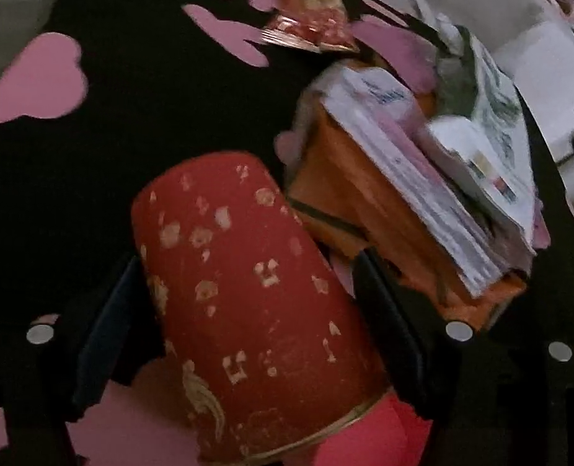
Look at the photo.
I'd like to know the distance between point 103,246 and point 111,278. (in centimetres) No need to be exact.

5 cm

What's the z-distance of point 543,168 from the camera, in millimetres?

371 mm

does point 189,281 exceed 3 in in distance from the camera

Yes

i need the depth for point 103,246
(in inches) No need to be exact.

5 in

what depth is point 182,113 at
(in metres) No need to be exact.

0.18 m

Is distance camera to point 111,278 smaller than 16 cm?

Yes

